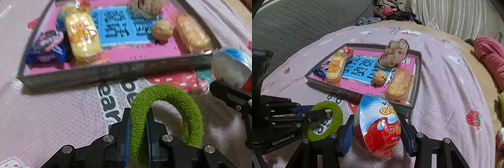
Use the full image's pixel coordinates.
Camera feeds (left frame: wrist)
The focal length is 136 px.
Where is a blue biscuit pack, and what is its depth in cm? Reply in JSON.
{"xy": [46, 50], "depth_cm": 15.3}
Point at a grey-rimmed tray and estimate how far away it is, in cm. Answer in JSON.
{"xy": [108, 72], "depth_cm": 15.8}
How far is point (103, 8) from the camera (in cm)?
25.4
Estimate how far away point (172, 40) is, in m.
0.22
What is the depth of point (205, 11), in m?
0.30
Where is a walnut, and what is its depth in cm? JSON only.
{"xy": [162, 30], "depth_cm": 19.6}
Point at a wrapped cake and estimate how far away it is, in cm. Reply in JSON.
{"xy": [193, 34], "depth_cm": 19.2}
